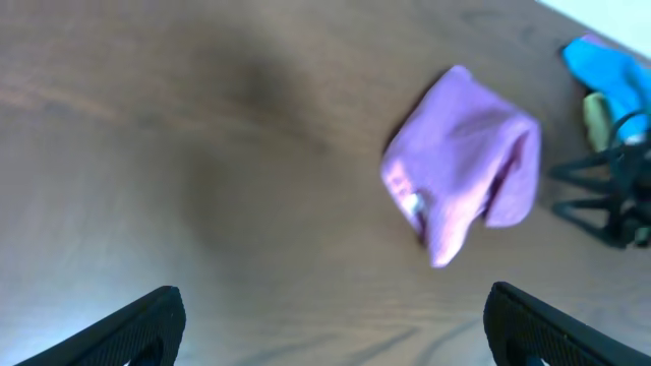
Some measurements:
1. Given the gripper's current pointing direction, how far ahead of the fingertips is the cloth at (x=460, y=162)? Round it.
25cm
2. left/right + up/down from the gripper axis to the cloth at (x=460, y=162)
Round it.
Right: 14cm / down: 6cm
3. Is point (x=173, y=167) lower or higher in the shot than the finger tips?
Higher
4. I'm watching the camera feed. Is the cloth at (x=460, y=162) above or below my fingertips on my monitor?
Above
